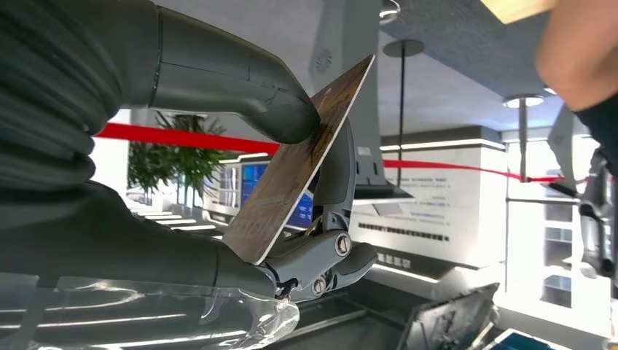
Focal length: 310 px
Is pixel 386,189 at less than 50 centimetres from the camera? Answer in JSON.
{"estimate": false}

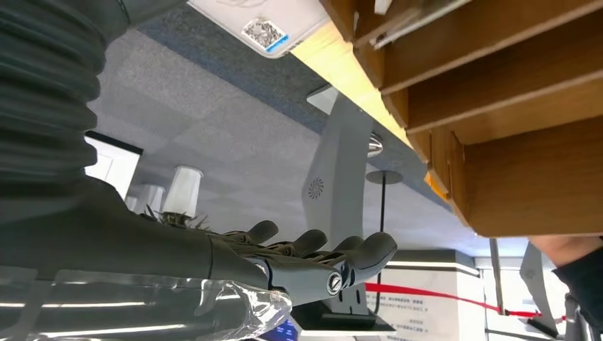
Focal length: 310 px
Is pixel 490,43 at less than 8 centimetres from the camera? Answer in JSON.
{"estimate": false}

